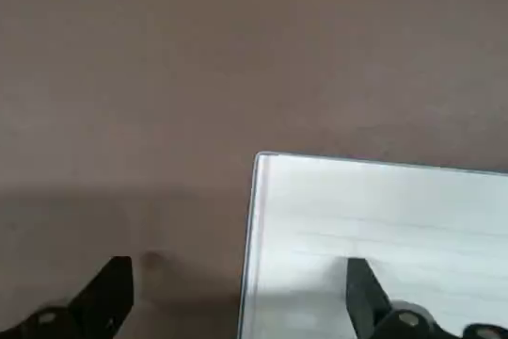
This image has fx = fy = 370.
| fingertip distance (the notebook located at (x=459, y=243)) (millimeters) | 89 |
